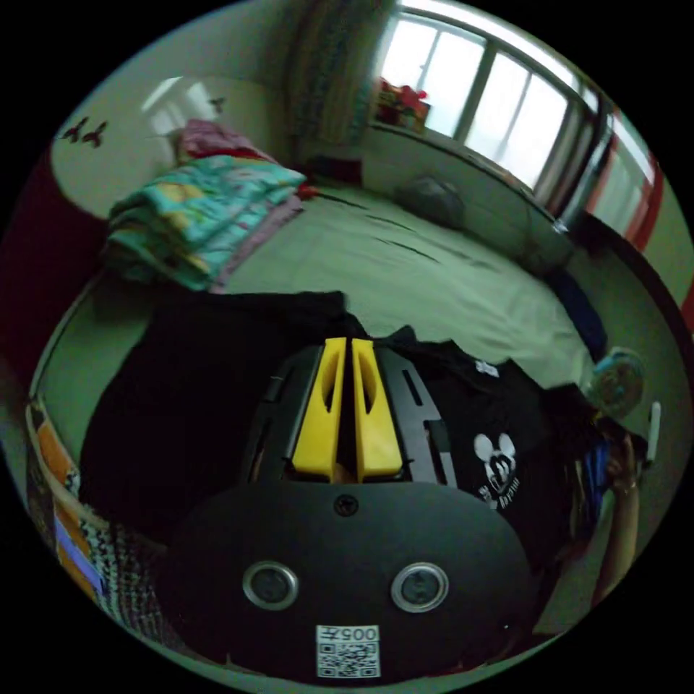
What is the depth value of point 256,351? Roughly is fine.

20 cm.

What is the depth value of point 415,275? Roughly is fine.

53 cm.

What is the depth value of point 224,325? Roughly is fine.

20 cm.

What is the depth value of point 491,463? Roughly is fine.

28 cm.

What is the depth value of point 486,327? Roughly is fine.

47 cm.

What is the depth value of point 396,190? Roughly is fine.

96 cm.

